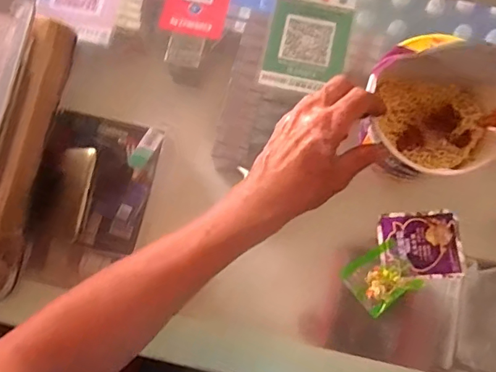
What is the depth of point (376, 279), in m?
0.512
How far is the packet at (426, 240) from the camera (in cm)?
52.7
